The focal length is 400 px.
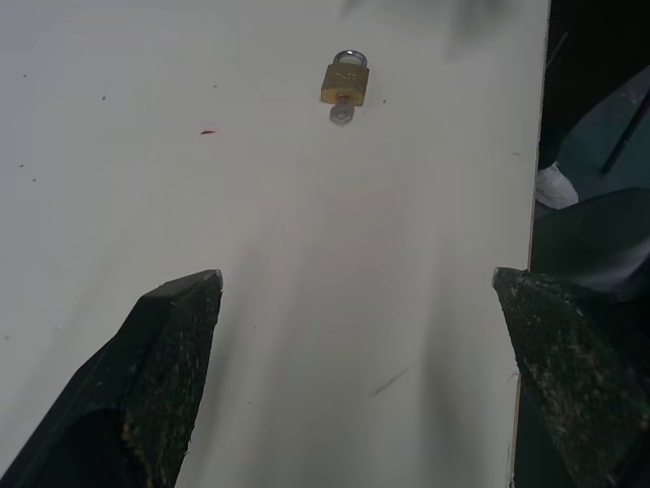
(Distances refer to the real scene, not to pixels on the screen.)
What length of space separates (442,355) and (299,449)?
2.38 inches

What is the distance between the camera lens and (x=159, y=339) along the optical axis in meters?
0.067

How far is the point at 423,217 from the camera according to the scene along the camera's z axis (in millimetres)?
179

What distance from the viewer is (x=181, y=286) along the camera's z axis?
0.278 feet

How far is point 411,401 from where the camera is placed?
0.140 metres

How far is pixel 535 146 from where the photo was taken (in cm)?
20.0

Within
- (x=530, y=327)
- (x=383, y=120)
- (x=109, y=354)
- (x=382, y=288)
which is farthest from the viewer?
(x=383, y=120)

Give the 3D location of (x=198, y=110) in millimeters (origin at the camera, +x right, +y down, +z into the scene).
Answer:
(-68, -72, 216)

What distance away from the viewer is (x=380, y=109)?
0.699 ft

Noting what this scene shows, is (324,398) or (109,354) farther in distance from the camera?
(324,398)

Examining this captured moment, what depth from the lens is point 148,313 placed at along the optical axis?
2.84 inches

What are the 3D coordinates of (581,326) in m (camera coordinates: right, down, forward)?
(0.045, 0.014, 0.069)

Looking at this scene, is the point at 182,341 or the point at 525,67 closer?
the point at 182,341

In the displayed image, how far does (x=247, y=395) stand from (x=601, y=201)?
31.7cm

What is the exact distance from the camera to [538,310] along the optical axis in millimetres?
82

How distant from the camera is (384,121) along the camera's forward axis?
0.209m

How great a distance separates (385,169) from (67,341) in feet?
0.497

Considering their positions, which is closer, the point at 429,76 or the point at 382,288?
the point at 382,288

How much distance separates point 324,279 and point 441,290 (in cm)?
4.7

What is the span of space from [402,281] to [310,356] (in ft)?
0.157

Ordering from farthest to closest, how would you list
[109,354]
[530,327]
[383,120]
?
1. [383,120]
2. [530,327]
3. [109,354]

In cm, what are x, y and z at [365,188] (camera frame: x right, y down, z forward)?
(1.9, -2.6, 18.7)

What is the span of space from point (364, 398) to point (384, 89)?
0.162 m
